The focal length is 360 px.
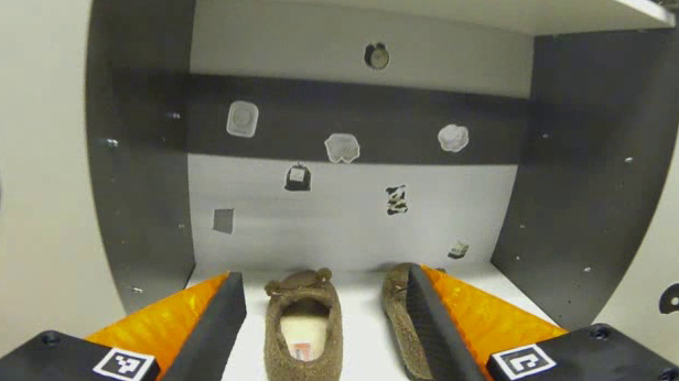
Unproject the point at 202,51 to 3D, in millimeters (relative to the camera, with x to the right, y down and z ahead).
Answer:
(-188, -209, 418)

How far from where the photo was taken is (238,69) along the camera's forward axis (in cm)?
44.2

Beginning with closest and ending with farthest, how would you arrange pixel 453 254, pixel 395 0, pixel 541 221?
pixel 395 0 < pixel 541 221 < pixel 453 254

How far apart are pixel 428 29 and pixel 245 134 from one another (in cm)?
32.4

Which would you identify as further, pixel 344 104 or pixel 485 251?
pixel 485 251

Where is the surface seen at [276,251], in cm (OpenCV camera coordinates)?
(-10.0, 11.6, 56.3)

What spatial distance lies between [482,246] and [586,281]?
0.792 feet

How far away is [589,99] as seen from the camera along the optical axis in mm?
404

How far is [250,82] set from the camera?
17.85 inches

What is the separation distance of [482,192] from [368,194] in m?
0.204

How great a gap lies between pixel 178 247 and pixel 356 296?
289 mm

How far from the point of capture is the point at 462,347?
3.91 inches

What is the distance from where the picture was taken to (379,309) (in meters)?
0.523

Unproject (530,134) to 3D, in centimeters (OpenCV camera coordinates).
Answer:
(33.2, -9.3, 54.2)

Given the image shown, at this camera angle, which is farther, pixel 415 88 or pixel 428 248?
pixel 428 248

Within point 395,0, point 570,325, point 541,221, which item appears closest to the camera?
point 395,0

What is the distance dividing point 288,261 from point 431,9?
0.483 m

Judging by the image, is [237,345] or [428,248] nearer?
[237,345]

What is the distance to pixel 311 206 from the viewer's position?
0.541 m

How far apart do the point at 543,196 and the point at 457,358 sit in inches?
20.69

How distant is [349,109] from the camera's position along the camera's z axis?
491mm

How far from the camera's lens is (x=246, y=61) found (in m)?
0.439

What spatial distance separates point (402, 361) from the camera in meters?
0.405
